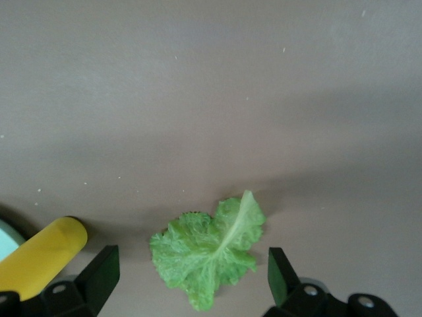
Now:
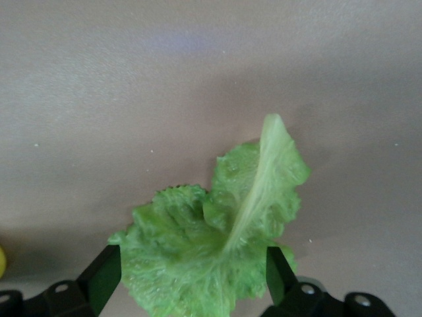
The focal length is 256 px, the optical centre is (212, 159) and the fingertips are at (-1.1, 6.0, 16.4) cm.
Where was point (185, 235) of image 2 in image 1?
[195, 241]
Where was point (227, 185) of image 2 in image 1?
[222, 218]
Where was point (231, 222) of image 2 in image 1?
[222, 237]
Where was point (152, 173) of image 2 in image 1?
[181, 202]
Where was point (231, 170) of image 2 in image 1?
[226, 209]
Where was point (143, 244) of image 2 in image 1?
[171, 242]
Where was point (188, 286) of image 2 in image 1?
[192, 270]
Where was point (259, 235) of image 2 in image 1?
[237, 247]
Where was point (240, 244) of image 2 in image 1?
[225, 251]
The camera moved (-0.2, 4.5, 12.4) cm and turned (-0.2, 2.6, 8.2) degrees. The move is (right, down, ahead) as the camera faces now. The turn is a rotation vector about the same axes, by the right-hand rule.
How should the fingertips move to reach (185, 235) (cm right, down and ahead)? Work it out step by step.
In image 1: (195, 241)
Lens distortion: small
With the camera's turn undone = (195, 241) rotated by (0.2, -2.6, -8.2) degrees = (195, 243)
Disparity in x = 195 - 185 = 10 px
Pixels from centre = 195 - 212 = -17 px
Depth = (focal length * move right - pixels from centre * move ahead) / disparity = (256 * (-0.2) - (-17) * 12.4) / 10 = (-51.2 - (-210.8)) / 10 = 159.6 / 10 = 16.0 cm
Right of the camera = (x - centre x) * depth / focal length = (185 - 212) * 16.0 / 256 = -1.7 cm
Down from the camera = (y - centre y) * depth / focal length = (235 - 159) * 16.0 / 256 = 4.8 cm
From the fingertips = (right, down, depth) - fingertips = (-1.7, 4.8, 16.0) - (-1.1, 6.0, 16.4) = (-0.6, -1.2, -0.4) cm
Between the fingers? maybe
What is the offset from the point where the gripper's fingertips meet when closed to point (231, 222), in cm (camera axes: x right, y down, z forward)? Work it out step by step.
In image 1: (222, 237)
Lens distortion: small
With the camera's turn undone = (222, 237) rotated by (0.2, -2.6, -8.2) degrees = (221, 235)
Disparity in y = 235 - 222 = 13 px
Pixels from centre = 235 - 159 = 76 px
Depth = (focal length * move down - pixels from centre * move ahead) / disparity = (256 * 4.5 - 76 * 12.4) / 13 = (1152 - 942.4) / 13 = 209.6 / 13 = 16.1 cm
Right of the camera = (x - centre x) * depth / focal length = (231 - 212) * 16.1 / 256 = 1.2 cm
Down from the camera = (y - centre y) * depth / focal length = (222 - 159) * 16.1 / 256 = 4.0 cm
From the fingertips = (right, down, depth) - fingertips = (1.2, 4.0, 16.1) - (-1.1, 6.0, 16.4) = (2.3, -2.0, -0.3) cm
Between the fingers? no
